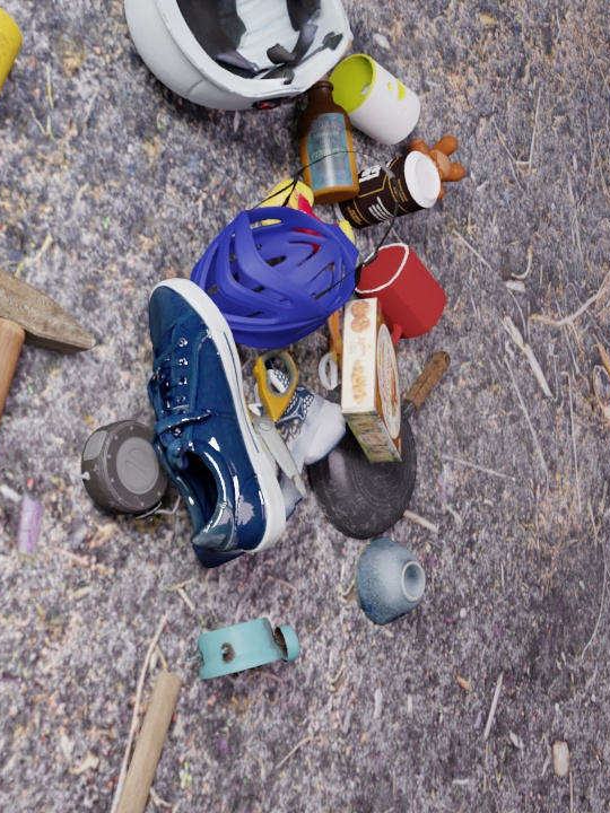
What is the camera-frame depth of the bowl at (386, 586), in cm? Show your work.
Edge pixels: (385, 536), (385, 624)
Real size parallel to the image plane ≈ 11.0 cm
Size in the image = 624 - 536 = 88 px
Focal length ≈ 1040 px
Depth = focal length * real size / size in the image = 1040 * 11.0 / 88 = 130.0 cm
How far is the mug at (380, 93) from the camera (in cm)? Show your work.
Edge pixels: (334, 69), (412, 132)
Real size parallel to the image plane ≈ 13.3 cm
Size in the image = sqrt((412 - 334)^2 + (132 - 69)^2) = 100 px
Depth = focal length * real size / size in the image = 1040 * 13.3 / 100 = 138.3 cm
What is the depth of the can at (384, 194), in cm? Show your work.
Edge pixels: (339, 204), (439, 174)
Real size parallel to the image plane ≈ 13.4 cm
Size in the image = sqrt((439 - 339)^2 + (204 - 174)^2) = 104 px
Depth = focal length * real size / size in the image = 1040 * 13.4 / 104 = 134.0 cm
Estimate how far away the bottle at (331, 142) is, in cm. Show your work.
Edge pixels: (317, 82), (335, 203)
Real size parallel to the image plane ≈ 15.3 cm
Size in the image = sqrt((335 - 317)^2 + (203 - 82)^2) = 122 px
Depth = focal length * real size / size in the image = 1040 * 15.3 / 122 = 130.4 cm
